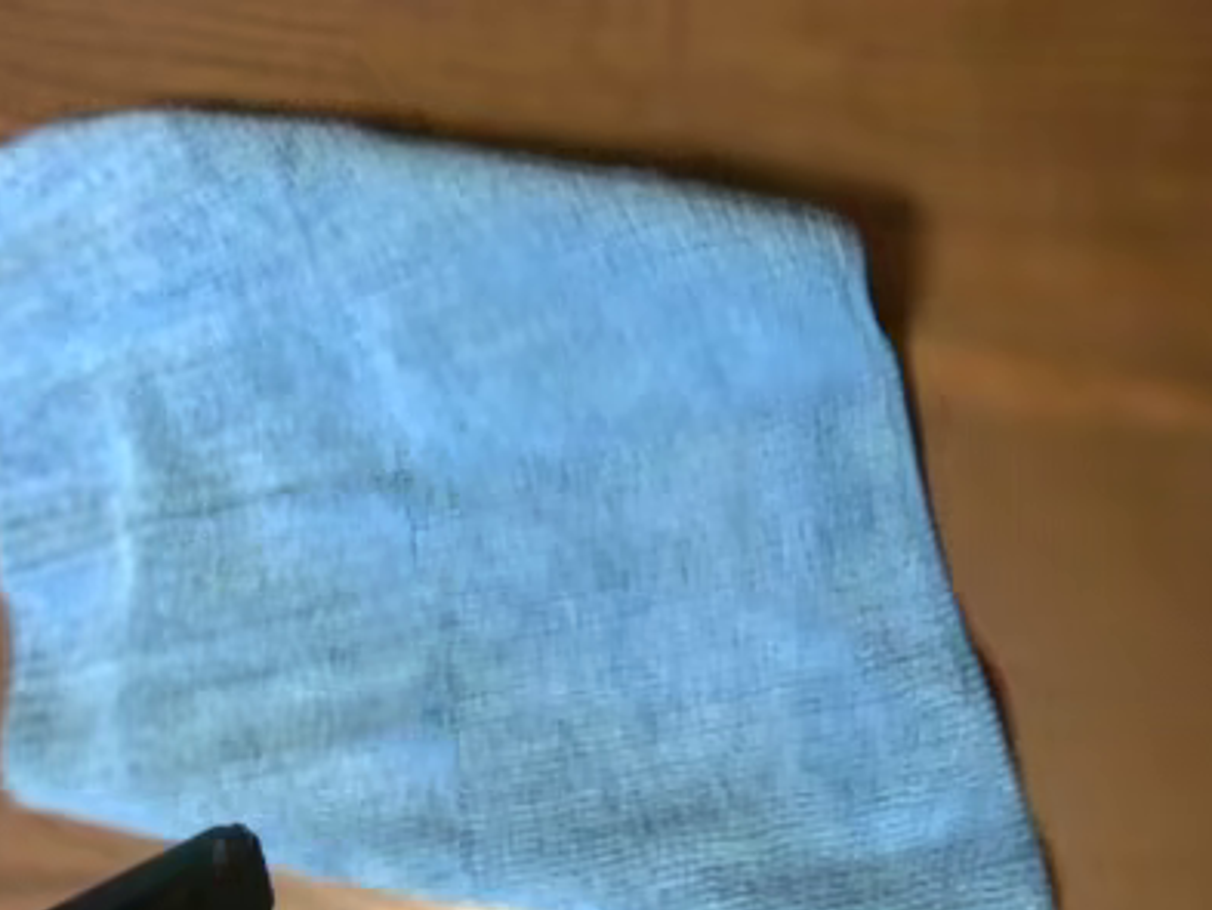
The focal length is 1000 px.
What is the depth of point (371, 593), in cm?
29.2
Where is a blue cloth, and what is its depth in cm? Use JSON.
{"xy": [470, 581], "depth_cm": 28.3}
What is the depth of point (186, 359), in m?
0.30
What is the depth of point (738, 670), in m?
0.27
